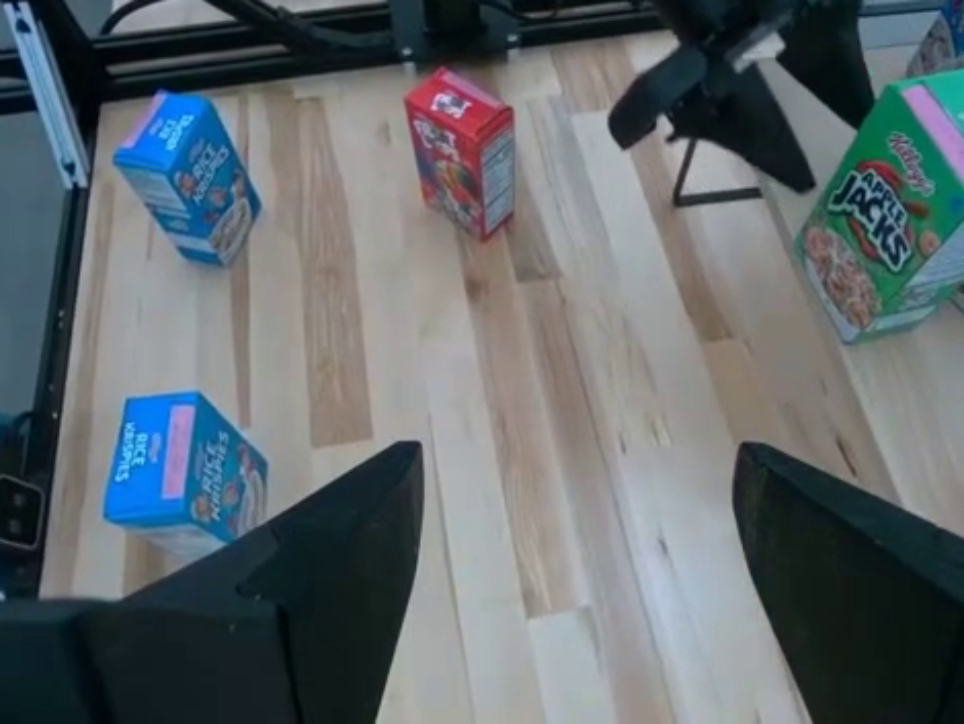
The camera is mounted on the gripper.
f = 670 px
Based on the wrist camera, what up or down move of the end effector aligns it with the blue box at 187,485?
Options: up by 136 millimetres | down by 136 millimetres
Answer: down by 136 millimetres
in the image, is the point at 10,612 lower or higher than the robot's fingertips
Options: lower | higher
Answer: lower
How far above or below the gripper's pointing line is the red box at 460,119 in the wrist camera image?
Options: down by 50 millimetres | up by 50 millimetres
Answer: up by 50 millimetres
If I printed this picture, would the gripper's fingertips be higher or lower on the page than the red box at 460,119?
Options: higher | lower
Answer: lower
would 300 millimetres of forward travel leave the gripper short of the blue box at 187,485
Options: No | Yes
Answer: No
